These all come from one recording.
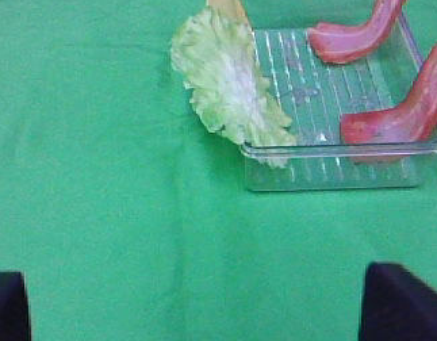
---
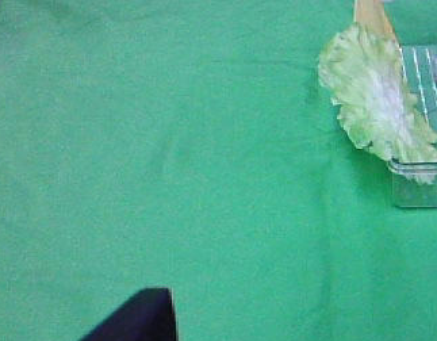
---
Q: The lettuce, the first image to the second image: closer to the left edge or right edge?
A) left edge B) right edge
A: B) right edge
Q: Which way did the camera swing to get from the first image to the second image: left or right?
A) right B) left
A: B) left
